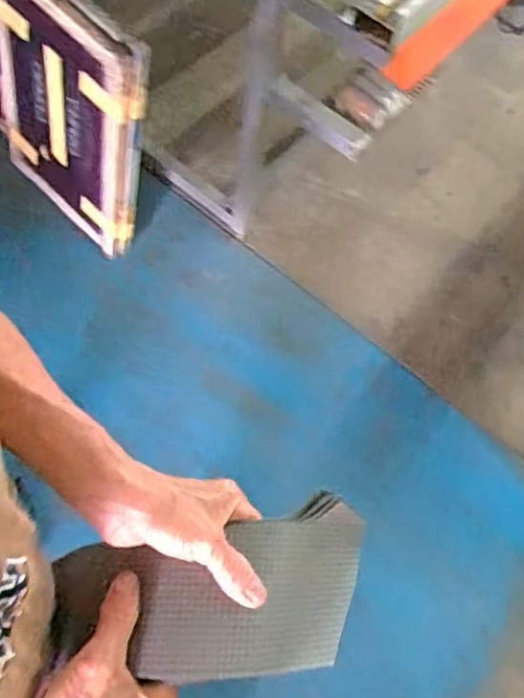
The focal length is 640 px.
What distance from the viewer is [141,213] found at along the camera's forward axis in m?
1.648

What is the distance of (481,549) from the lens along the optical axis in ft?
4.434

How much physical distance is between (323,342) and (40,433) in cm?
114.9

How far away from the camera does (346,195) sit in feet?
5.562

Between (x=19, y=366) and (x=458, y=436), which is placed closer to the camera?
(x=19, y=366)

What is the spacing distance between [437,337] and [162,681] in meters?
1.245

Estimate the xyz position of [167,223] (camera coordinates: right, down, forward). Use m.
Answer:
(-0.244, -0.323, 1.644)

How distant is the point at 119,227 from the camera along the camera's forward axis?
147.8 cm

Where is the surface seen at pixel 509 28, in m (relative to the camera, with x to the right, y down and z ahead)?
(0.611, -0.793, 1.562)

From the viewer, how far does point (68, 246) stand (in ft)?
5.480

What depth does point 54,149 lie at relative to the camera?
146.2 cm

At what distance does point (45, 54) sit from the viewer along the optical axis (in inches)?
51.26

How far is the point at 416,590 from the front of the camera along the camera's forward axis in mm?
1321

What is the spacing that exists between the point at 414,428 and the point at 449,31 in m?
0.964

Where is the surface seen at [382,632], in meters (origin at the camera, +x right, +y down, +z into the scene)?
(0.243, 0.571, 1.280)

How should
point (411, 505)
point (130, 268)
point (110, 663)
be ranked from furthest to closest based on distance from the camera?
point (130, 268) > point (411, 505) > point (110, 663)

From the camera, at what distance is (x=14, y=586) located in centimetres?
36.3

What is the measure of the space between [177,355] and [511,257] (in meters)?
0.895

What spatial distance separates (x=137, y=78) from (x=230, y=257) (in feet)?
1.710

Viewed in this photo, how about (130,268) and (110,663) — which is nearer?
(110,663)

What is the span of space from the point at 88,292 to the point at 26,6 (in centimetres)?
64.8

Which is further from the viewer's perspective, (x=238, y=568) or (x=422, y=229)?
(x=422, y=229)

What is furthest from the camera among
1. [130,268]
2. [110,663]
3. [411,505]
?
[130,268]
